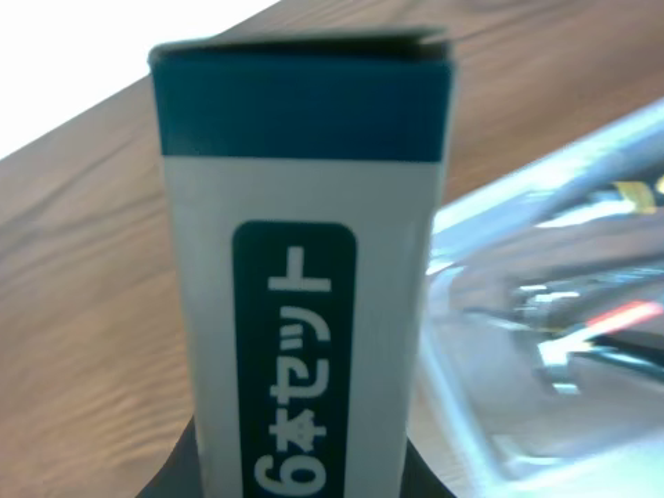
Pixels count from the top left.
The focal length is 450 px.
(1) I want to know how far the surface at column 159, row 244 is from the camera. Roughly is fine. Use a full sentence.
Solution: The surface at column 159, row 244 sits 41 cm from the camera.
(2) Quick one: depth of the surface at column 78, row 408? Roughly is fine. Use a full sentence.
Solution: The camera sees the surface at column 78, row 408 at a depth of 39 cm.
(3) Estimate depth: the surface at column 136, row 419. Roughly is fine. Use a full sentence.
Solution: From where the picture was taken, the surface at column 136, row 419 is about 37 cm away.
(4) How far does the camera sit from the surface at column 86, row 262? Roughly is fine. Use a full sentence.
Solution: The surface at column 86, row 262 is at a depth of 42 cm.
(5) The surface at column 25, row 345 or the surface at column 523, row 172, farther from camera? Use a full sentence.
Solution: Between the surface at column 25, row 345 and the surface at column 523, row 172, the one lying at greater depth is the surface at column 25, row 345.
